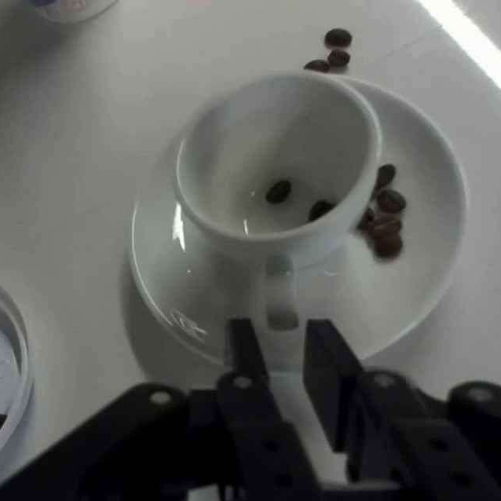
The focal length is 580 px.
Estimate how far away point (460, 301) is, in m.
0.196
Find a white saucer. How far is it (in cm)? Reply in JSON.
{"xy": [378, 295], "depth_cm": 19.7}
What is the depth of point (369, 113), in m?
0.166
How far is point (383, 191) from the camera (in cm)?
20.9
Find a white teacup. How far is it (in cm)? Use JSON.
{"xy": [290, 130], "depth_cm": 19.1}
